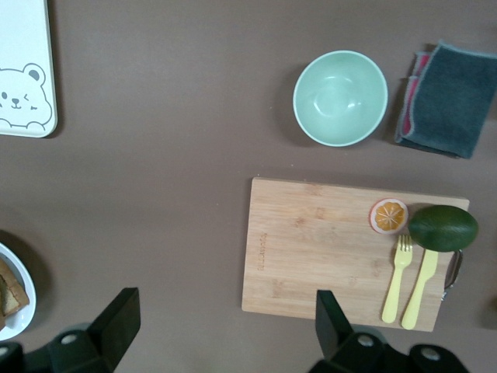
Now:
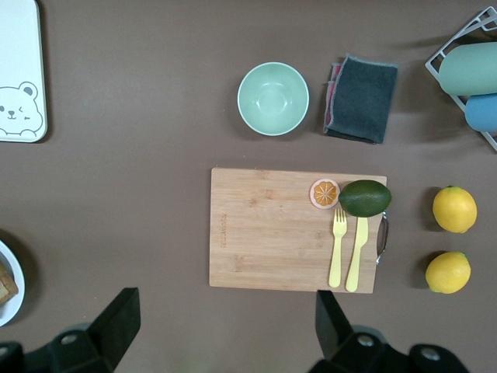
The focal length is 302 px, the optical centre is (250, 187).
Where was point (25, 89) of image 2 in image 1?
[30, 73]
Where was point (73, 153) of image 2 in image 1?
[88, 152]
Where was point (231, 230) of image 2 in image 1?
[271, 251]
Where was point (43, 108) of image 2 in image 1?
[52, 97]
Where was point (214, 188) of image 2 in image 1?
[254, 202]
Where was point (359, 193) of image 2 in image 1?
[440, 224]
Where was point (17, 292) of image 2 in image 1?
[28, 303]
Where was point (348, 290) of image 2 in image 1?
[404, 326]
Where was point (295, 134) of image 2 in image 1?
[360, 143]
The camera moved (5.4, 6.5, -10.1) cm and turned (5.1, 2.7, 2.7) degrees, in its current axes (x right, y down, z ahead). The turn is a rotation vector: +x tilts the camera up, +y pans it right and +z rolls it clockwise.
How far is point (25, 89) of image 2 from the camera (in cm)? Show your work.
Same point in image 1: (30, 73)
Lens distortion: small
Corrected for the turn = (30, 73) rotated by (-5.1, -2.7, -2.7) degrees = (9, 110)
Disparity in y = 110 - 89 = 21 px
Pixels from centre = 110 - 187 = -77 px
Depth = (focal length × move down - pixels from centre × move ahead) / disparity = (302 × 6.5 - (-77) × (-10.1)) / 21 = (1963 - 777.7) / 21 = 1185.3 / 21 = 56.4 cm
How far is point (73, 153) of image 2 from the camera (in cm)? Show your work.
Same point in image 1: (88, 152)
Lens distortion: small
Corrected for the turn = (88, 152) rotated by (-5.1, -2.7, -2.7) degrees = (69, 187)
Disparity in y = 187 - 153 = 34 px
Pixels from centre = 187 - 187 = 0 px
Depth = (focal length × move down - pixels from centre × move ahead) / disparity = (302 × 6.5 - 0 × (-10.1)) / 34 = (1963 - 0) / 34 = 1963 / 34 = 57.7 cm
